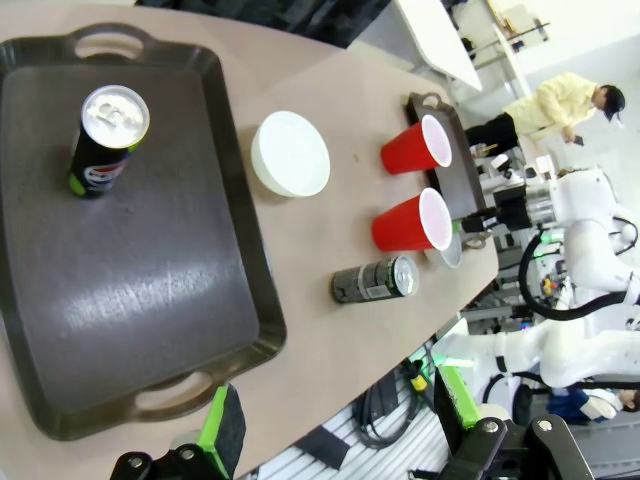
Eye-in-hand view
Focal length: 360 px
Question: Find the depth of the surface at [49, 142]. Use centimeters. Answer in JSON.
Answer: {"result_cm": 27.1}

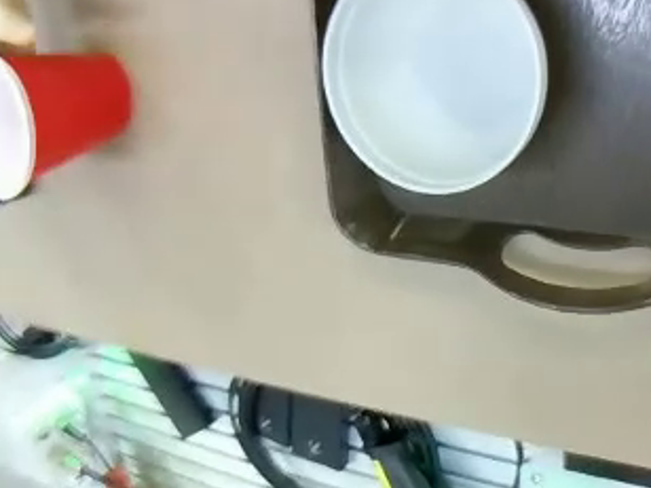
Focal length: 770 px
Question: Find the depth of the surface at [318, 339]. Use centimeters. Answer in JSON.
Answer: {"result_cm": 51.7}

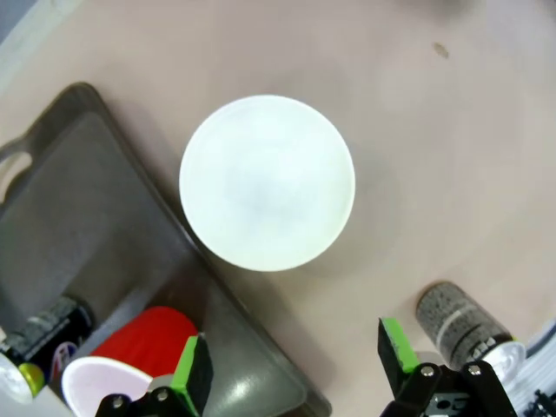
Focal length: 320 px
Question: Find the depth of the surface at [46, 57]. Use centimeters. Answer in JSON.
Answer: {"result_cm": 21.6}

